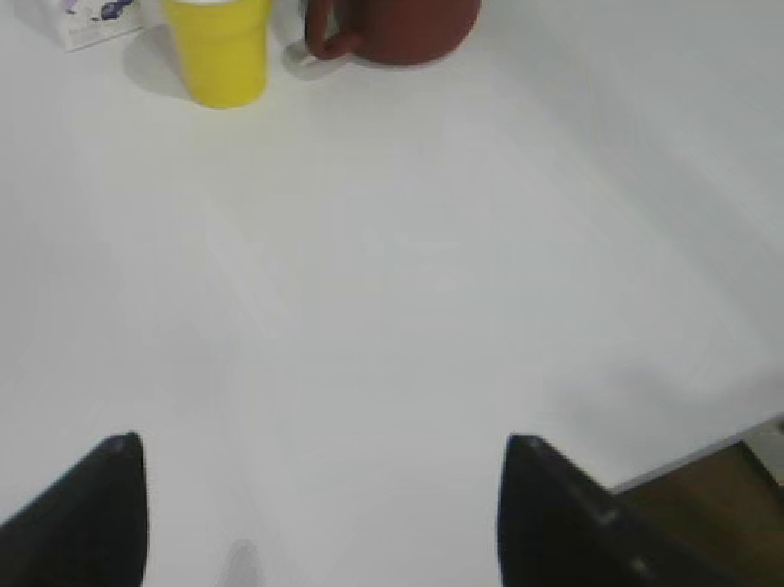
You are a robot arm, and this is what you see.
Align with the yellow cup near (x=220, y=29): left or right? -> Left
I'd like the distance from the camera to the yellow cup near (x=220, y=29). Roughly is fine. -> 38cm
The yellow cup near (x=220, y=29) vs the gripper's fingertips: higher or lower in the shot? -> Higher
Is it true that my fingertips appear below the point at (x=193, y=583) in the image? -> No
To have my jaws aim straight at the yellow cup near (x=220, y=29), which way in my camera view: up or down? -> Up
